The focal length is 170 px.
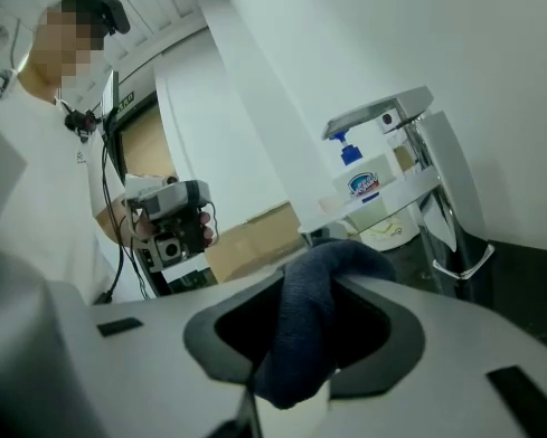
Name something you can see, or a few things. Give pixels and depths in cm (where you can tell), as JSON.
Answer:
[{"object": "cloth", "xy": [305, 324]}, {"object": "faucet", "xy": [427, 178], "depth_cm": 9.0}]

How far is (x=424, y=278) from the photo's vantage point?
137 millimetres

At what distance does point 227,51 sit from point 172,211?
3.248 ft

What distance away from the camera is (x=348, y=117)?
0.325 feet

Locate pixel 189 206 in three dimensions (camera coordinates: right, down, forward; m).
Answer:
(-0.096, -0.013, 0.190)

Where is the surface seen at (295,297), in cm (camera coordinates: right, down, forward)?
(1.1, 4.3, 8.9)

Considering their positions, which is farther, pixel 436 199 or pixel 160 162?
pixel 160 162

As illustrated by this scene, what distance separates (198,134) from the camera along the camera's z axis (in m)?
1.06

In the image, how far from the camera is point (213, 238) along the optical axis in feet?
0.80

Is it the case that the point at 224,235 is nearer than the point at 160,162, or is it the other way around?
the point at 224,235

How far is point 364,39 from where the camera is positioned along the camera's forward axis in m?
0.13

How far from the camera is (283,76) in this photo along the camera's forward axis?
1.821 feet

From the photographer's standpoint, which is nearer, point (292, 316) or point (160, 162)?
point (292, 316)

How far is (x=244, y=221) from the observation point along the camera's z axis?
1.04 metres

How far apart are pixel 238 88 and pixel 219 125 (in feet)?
1.35

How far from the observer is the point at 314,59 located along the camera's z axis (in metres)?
0.28

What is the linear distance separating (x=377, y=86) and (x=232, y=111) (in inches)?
41.73
